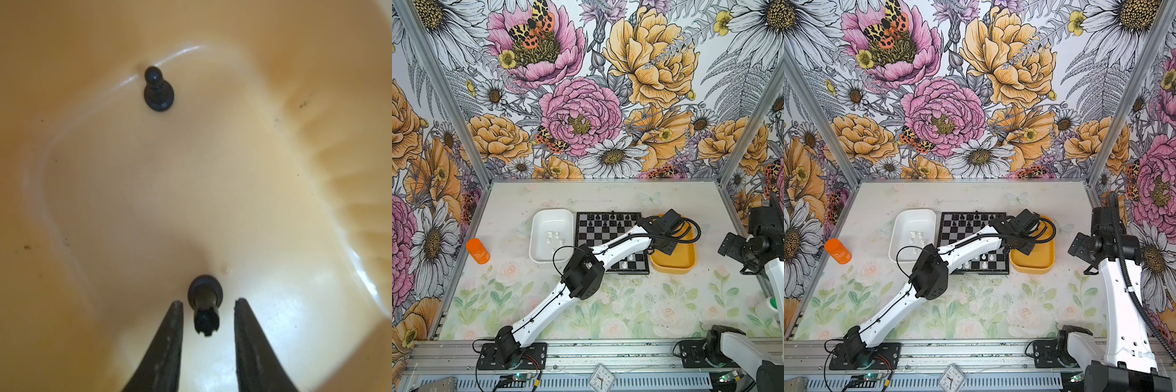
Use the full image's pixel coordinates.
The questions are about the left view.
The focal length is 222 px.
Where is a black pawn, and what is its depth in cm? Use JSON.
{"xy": [158, 90], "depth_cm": 11.2}
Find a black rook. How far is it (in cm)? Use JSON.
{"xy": [205, 312], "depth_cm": 9.1}
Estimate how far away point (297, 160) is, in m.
0.127
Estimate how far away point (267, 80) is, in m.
0.118
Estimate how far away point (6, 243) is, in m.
0.092
